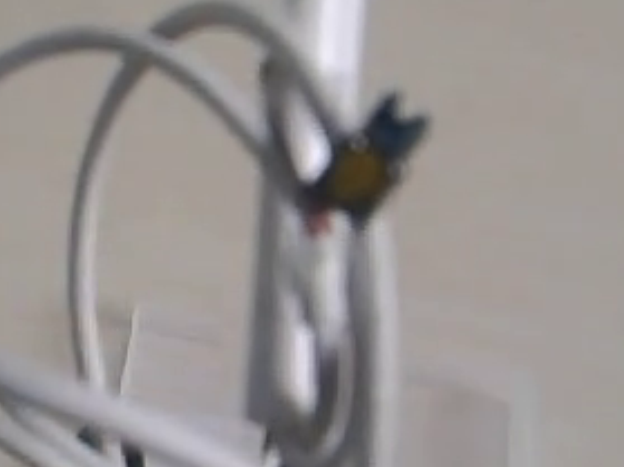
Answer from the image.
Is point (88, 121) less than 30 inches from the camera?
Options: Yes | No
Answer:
Yes
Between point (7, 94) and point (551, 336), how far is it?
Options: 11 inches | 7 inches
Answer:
7 inches
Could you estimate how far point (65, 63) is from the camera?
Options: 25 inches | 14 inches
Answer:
14 inches
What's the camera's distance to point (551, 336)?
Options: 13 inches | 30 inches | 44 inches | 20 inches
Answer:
13 inches
